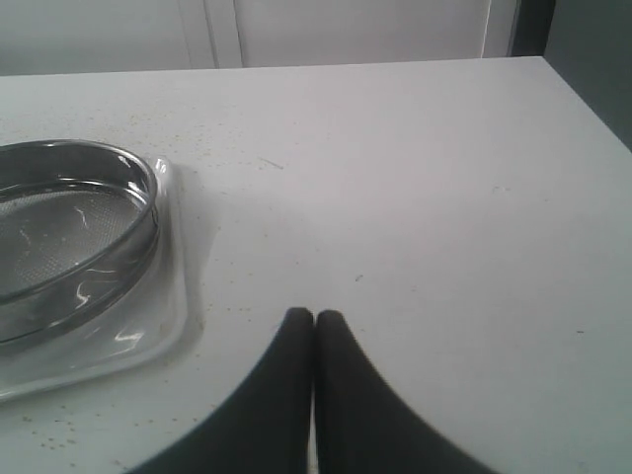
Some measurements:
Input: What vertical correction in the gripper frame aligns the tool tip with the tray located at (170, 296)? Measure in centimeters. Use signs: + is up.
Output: -10
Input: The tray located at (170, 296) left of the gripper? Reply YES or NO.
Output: YES.
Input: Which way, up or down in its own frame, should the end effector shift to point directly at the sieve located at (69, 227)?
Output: down
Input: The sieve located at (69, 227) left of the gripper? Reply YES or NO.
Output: YES.
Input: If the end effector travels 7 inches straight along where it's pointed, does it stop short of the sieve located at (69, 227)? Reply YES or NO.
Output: YES.
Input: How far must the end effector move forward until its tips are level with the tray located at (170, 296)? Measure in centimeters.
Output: 21
